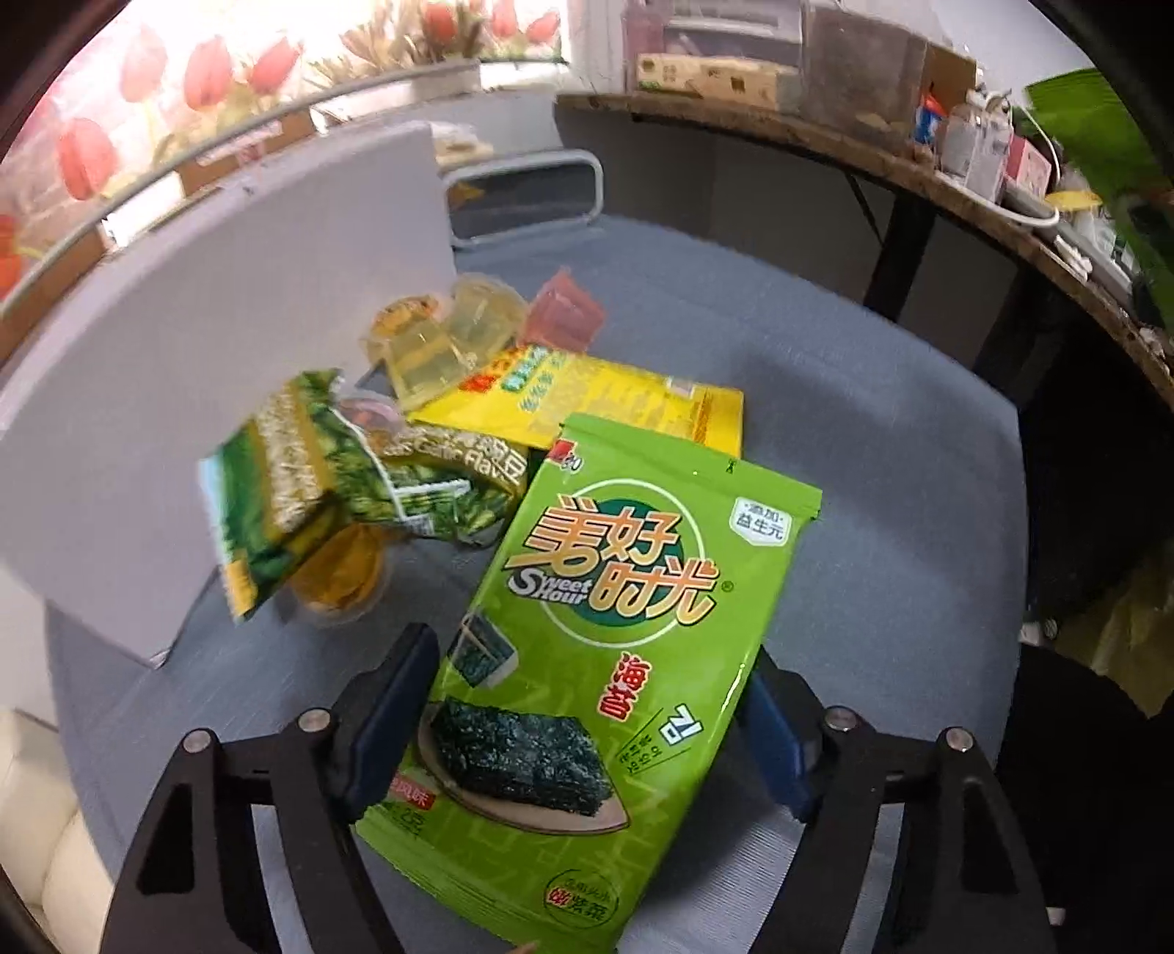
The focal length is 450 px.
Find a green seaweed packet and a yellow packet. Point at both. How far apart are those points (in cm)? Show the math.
Green seaweed packet: at (588, 684), depth ≈ 10.6 cm
Yellow packet: at (523, 398), depth ≈ 16.8 cm
Gap across the image ≈ 8.9 cm
Depth gap = 16.8 - 10.6 = 6.2 cm
Straight-line distance = √(gap across the image² + depth gap²) = √(8.9² + 6.2²) = 10.8 cm
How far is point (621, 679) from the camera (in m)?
0.10
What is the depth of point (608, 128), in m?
0.62
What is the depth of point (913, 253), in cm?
53.6
